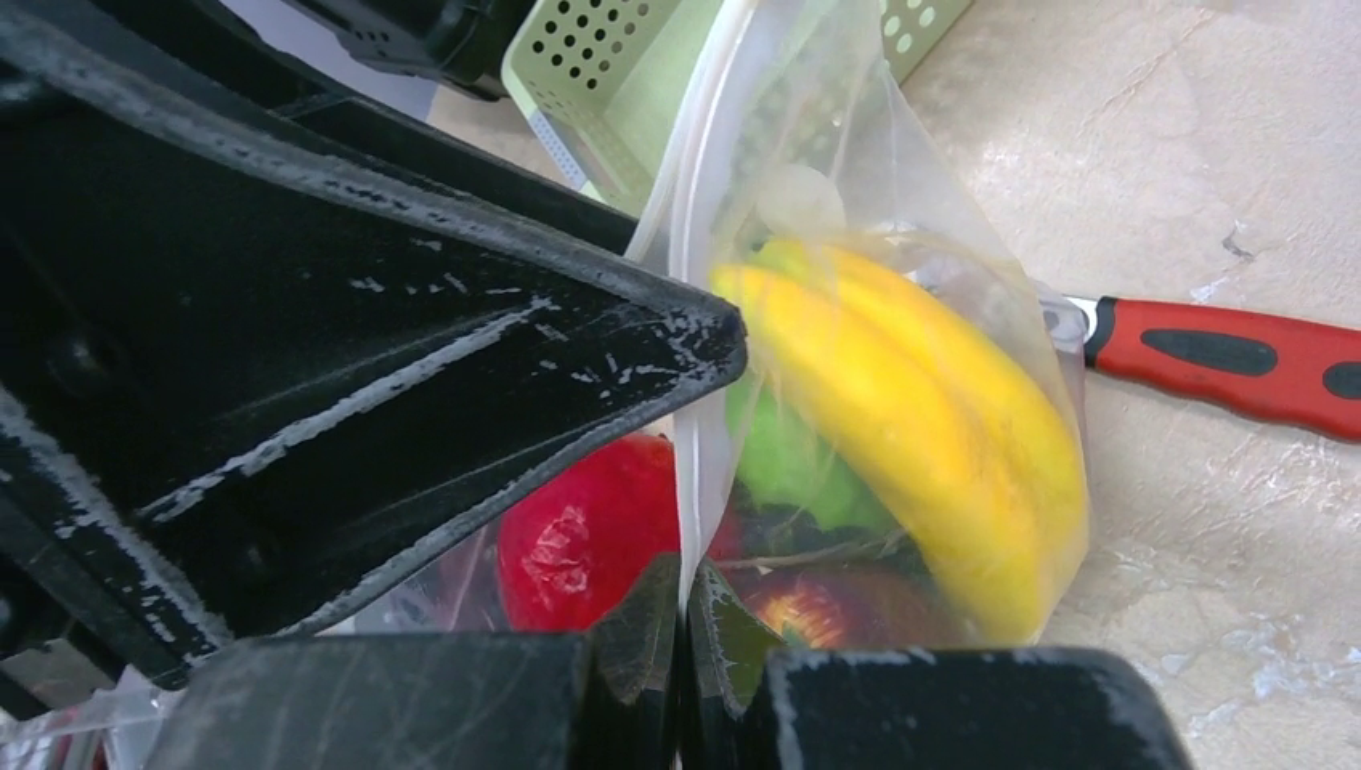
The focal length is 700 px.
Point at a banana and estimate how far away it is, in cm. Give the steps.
Position in the image: (886, 409)
Endpoints: (856, 469), (951, 390)
Size in the image = sqrt((951 - 856)^2 + (469 - 390)^2) = 124 px
Real size ≈ 3.3 cm
Depth = focal length * real size / size in the image = 700 * 3.3 / 124 = 18.6 cm
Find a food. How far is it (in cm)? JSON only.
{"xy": [588, 530], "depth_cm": 19.2}
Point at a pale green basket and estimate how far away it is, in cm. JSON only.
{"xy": [602, 55], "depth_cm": 47.4}
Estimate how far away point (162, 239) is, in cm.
7.4
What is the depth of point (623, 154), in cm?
46.2
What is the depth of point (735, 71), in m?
0.13
